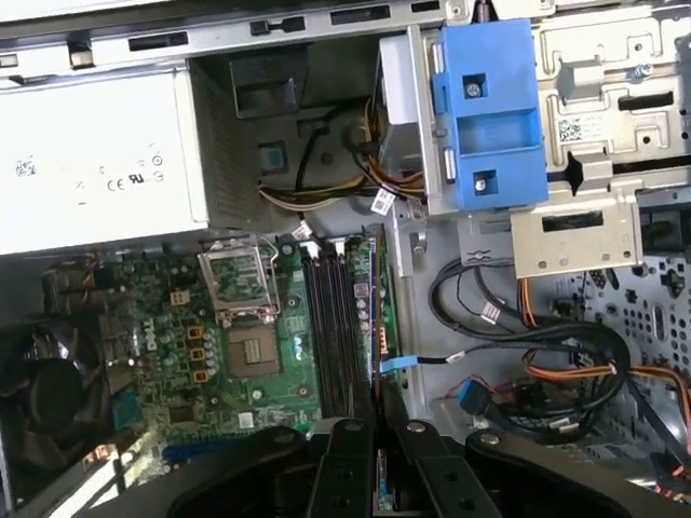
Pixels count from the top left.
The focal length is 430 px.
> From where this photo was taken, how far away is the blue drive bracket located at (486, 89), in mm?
Looks like 191 mm.
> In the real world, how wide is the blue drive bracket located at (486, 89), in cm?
I'd put it at 4.5 cm.
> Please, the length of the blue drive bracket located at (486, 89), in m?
Best guess, 0.082 m.
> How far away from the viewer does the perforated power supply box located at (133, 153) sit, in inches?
Its depth is about 8.1 in.
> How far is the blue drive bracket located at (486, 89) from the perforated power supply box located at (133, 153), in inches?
Looks like 6.6 in.
